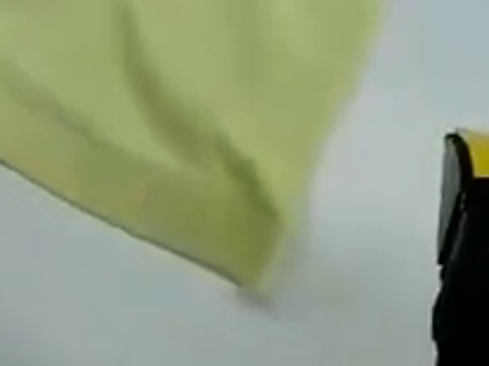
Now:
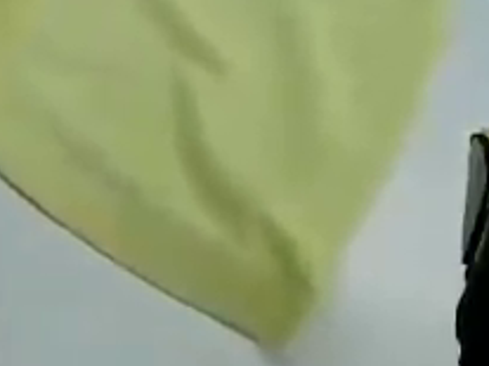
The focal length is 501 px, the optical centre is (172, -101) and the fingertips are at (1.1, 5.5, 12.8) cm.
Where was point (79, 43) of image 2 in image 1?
out of view
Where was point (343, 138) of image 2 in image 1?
[299, 49]
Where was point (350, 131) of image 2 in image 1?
[306, 41]
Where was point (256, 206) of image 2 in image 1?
[212, 129]
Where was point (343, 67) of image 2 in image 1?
out of view
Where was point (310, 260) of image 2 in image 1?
[273, 183]
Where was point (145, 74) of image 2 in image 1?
out of view
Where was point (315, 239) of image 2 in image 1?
[277, 160]
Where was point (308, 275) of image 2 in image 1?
[273, 201]
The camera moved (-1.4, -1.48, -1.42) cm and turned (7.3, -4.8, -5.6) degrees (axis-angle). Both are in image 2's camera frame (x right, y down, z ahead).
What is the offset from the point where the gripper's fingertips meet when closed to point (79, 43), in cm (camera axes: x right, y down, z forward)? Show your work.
Match in image 1: out of view, so can't triangulate
Depth ≈ 26.3 cm
Right of the camera ≈ -5.1 cm
Down from the camera ≈ 7.9 cm
Offset = (right, down, depth) - fingertips = (-5.1, 7.9, 26.3) - (1.1, 5.5, 12.8) = (-6.2, 2.4, 13.5) cm
Between the fingers? no
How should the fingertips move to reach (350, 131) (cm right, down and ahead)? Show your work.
Match in image 1: (306, 41)
Lens distortion: too large to triangulate
Depth ≈ 18.7 cm
Right of the camera ≈ 7.5 cm
Down from the camera ≈ 9.9 cm
Offset = (right, down, depth) - fingertips = (7.5, 9.9, 18.7) - (1.1, 5.5, 12.8) = (6.4, 4.4, 5.9) cm
Between the fingers? no
